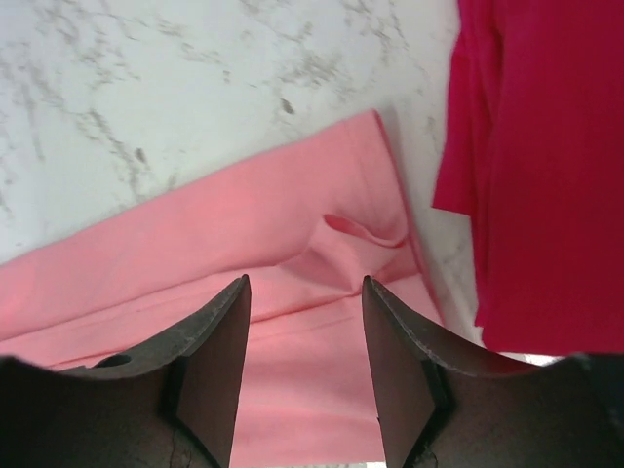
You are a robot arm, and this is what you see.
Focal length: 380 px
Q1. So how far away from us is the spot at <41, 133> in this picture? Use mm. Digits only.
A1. 344

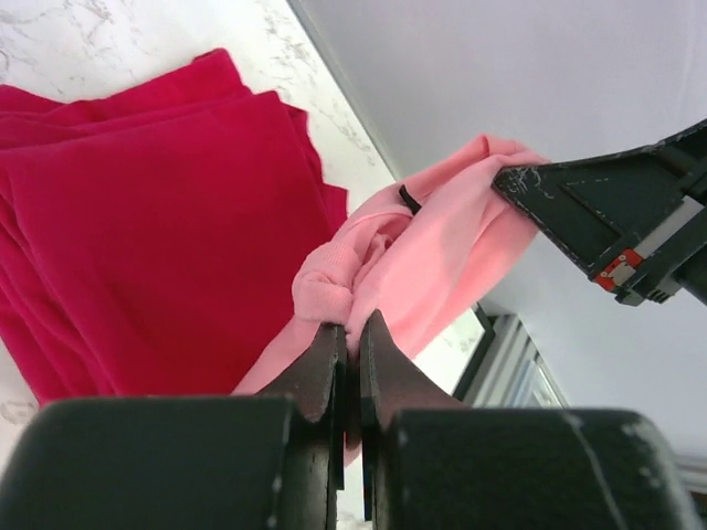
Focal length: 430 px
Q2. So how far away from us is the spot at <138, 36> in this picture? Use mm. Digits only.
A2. 310

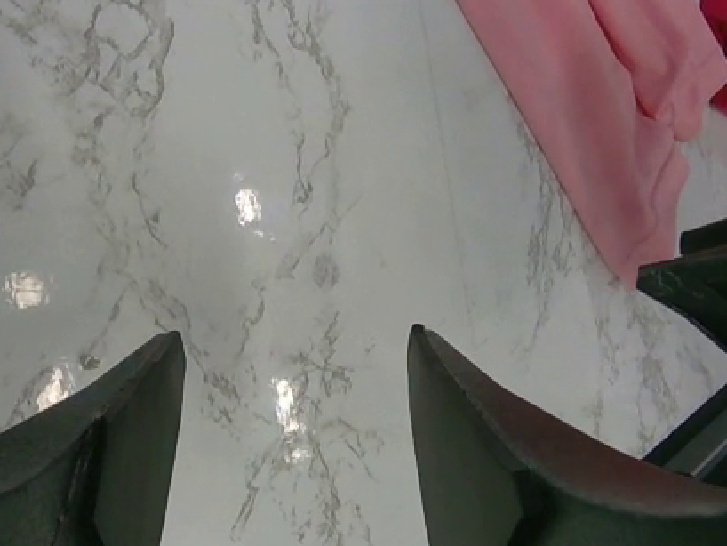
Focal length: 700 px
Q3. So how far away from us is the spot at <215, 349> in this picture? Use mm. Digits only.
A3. 226

